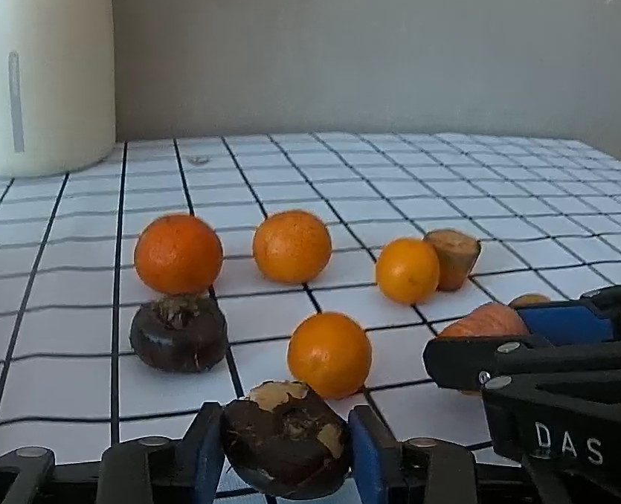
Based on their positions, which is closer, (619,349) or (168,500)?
(168,500)

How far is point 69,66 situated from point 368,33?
320 millimetres

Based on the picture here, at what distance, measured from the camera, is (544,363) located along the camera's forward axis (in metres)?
0.14

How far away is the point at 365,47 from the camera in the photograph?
57.7cm

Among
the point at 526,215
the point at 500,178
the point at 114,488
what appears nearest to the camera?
the point at 114,488

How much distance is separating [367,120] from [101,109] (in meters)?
0.30

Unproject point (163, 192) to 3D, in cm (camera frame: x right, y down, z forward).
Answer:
(-10.7, -4.4, 39.7)

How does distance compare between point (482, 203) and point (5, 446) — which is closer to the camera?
point (5, 446)

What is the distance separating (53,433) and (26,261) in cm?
14.8

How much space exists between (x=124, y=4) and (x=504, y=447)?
51.5cm

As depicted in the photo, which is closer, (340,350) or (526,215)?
(340,350)

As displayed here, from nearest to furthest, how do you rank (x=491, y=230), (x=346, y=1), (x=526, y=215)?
(x=491, y=230), (x=526, y=215), (x=346, y=1)

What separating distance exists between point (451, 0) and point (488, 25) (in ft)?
0.20

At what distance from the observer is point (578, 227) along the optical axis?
0.40 m

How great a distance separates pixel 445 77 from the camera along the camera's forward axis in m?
0.62

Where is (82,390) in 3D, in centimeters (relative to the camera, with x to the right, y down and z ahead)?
(-8.8, 5.3, 19.8)

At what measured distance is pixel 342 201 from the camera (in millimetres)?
403

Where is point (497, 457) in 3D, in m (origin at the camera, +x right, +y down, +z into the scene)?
(0.067, 0.071, 0.179)

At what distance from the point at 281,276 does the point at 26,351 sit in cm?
12.8

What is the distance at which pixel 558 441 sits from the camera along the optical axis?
111mm

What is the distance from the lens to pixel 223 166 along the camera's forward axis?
46.5cm

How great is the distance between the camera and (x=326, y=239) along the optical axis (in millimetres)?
284

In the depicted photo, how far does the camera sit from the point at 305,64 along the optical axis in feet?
1.86
